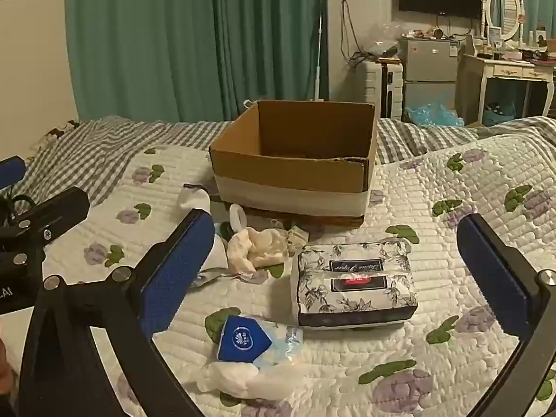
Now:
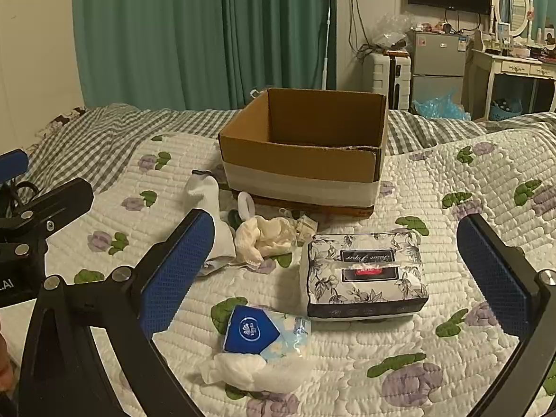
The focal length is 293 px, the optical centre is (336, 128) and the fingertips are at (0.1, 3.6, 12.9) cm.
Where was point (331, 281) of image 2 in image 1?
[320, 290]
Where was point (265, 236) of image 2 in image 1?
[256, 248]
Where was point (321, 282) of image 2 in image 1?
[311, 291]
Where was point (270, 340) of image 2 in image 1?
[263, 349]
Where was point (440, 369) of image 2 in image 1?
[430, 376]
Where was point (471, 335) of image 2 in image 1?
[461, 342]
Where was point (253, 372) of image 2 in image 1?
[247, 380]
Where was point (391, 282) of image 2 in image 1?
[380, 290]
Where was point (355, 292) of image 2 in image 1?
[344, 302]
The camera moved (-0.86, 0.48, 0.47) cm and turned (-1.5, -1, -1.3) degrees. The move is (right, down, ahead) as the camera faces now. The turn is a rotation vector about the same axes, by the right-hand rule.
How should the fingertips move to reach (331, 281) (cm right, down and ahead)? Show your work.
In image 1: (320, 290)
Lens distortion: too large to triangulate
Estimated depth ≈ 23.9 cm
Right of the camera ≈ -0.5 cm
Down from the camera ≈ 13.7 cm
From the fingertips = (right, down, depth) - fingertips = (-0.5, 13.7, 23.9) - (0.1, 3.6, 12.9) = (-0.6, 10.1, 11.0) cm
Would closing now pinch that exact spot? no
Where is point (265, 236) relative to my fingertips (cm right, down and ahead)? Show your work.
In image 1: (256, 248)
Lens distortion: too large to triangulate
Estimated depth ≈ 32.2 cm
Right of the camera ≈ -8.4 cm
Down from the camera ≈ 12.8 cm
From the fingertips = (right, down, depth) - fingertips = (-8.4, 12.8, 32.2) - (0.1, 3.6, 12.9) = (-8.5, 9.2, 19.3) cm
Would closing now pinch that exact spot? no
